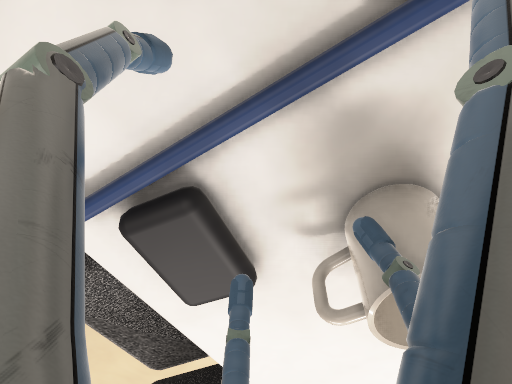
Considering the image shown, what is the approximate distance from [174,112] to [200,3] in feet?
0.231

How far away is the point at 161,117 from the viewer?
22.7 cm

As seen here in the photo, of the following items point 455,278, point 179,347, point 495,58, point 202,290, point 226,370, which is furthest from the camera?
point 179,347

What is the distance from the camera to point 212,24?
0.192 metres

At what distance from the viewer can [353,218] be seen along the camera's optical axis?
0.835ft

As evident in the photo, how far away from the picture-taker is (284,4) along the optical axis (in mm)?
185

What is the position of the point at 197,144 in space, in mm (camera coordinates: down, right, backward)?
(-32, -40, -221)

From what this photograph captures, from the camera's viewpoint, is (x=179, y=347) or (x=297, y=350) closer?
(x=297, y=350)

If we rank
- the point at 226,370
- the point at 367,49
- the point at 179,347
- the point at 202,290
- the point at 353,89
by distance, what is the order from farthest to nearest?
1. the point at 179,347
2. the point at 202,290
3. the point at 353,89
4. the point at 367,49
5. the point at 226,370

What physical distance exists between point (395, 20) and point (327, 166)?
0.342 ft

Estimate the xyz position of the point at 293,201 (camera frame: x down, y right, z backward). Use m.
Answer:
(0.008, 0.031, -0.266)

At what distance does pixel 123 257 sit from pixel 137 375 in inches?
83.33

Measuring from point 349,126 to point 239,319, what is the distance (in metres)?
0.147

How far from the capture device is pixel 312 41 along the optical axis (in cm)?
19.6

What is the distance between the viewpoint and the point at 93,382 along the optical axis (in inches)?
82.37

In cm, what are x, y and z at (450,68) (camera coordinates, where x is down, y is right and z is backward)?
(-7.8, 12.2, -20.3)

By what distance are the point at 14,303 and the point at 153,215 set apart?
212mm

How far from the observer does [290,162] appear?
24.5 cm

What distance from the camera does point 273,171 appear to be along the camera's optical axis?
250 millimetres

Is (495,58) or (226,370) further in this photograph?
(226,370)

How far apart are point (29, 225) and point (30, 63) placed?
37 millimetres

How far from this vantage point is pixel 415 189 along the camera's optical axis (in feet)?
0.794
